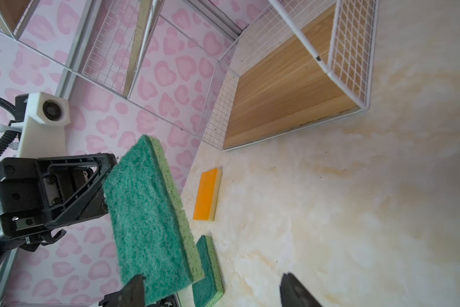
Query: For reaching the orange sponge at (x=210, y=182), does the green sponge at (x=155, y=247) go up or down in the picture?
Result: up
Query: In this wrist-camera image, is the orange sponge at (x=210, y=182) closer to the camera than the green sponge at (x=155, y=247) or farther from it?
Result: farther
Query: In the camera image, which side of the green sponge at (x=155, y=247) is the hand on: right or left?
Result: right
